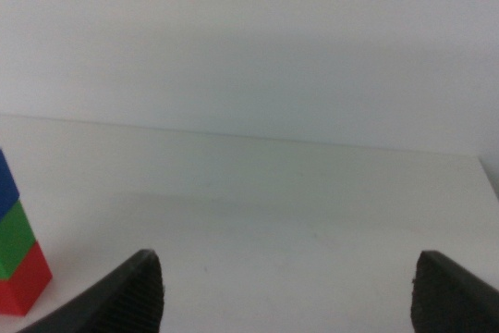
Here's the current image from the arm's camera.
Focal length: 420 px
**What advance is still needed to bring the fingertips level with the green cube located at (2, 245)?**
I'd say 0.204 m.

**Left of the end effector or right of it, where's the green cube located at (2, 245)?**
That's left.

